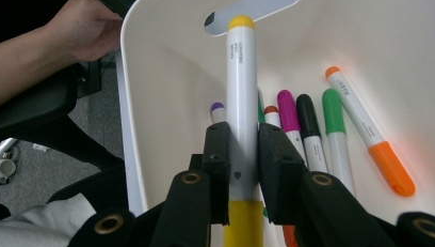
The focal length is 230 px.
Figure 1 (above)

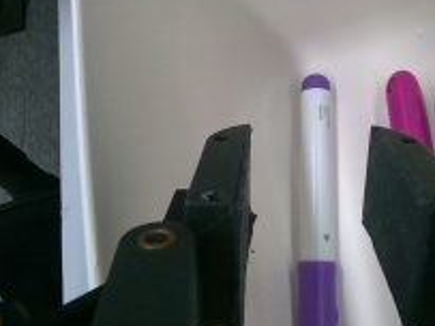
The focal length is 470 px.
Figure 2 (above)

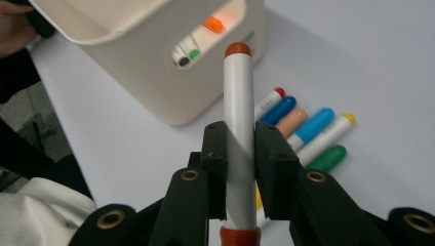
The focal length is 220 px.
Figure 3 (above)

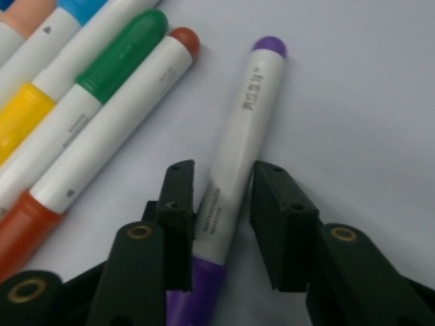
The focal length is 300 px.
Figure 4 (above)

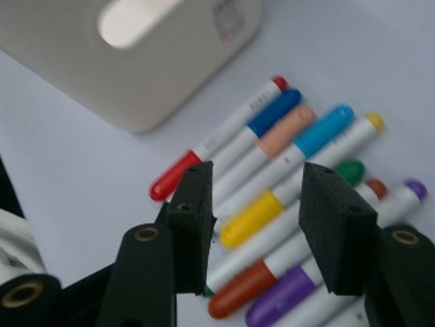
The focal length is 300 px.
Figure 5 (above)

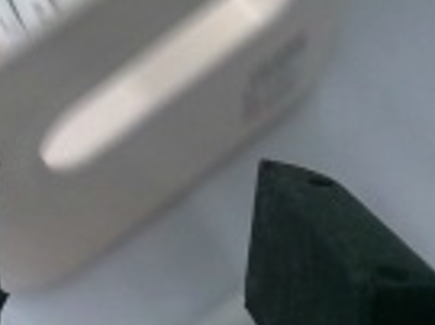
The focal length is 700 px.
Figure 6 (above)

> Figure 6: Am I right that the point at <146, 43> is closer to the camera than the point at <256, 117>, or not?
Yep.
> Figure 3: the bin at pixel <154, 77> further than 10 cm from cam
Yep.
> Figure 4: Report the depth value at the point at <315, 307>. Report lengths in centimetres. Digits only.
7
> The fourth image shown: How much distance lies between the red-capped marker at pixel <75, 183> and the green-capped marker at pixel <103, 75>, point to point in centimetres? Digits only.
4
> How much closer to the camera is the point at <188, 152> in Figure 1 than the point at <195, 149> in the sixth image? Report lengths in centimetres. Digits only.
7
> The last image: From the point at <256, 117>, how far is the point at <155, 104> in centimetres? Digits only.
7
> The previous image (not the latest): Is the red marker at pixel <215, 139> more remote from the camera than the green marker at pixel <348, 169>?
Yep.
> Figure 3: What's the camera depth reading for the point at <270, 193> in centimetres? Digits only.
8
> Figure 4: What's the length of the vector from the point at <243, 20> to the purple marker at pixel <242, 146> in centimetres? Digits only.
6
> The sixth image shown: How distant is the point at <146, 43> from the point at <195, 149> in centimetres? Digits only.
8
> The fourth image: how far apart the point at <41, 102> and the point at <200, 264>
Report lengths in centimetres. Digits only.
9
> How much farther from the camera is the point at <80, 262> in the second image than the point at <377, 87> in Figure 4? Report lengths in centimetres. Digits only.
12
